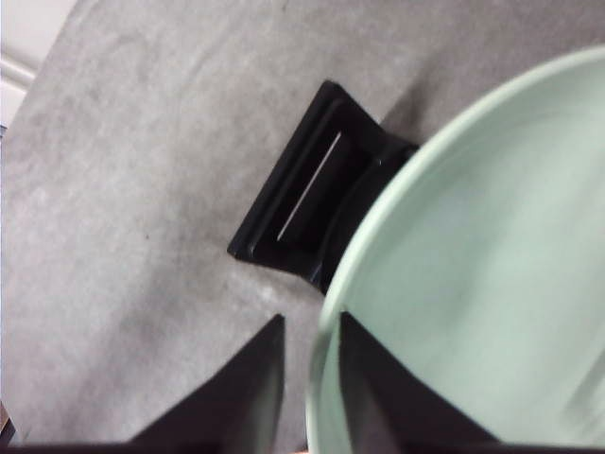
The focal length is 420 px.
Input: Could you tell me how far apart the spot at pixel 501,214 and the spot at pixel 157,429 really are?
A) 5.1 inches
B) 9.8 inches
Output: A
Input: Range to the spot at pixel 479,168?
A) 5.5 inches
B) 3.1 inches
C) 1.8 inches
Output: A
Input: Next: the spot at pixel 22,147 or the spot at pixel 501,214, which is closer to the camera?
A) the spot at pixel 22,147
B) the spot at pixel 501,214
Output: B
Input: Which is farther out, the spot at pixel 262,363 or the spot at pixel 105,64?
A) the spot at pixel 105,64
B) the spot at pixel 262,363
Output: A
